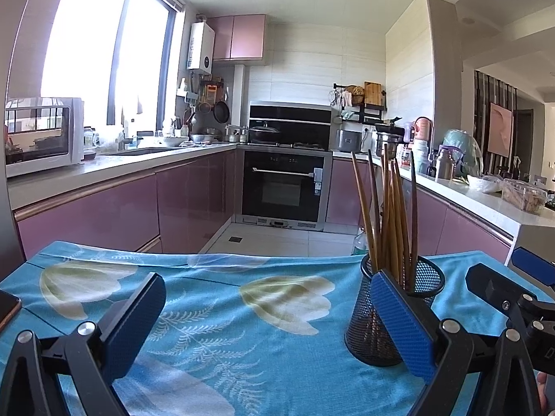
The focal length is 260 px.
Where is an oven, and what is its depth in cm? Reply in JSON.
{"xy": [284, 183], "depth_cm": 248.3}
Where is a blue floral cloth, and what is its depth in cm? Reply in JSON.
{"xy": [245, 378], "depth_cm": 19.4}
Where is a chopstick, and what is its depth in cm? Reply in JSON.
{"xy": [370, 247], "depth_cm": 25.0}
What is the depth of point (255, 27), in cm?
238.4
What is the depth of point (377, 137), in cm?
208.2
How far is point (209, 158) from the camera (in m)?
1.816
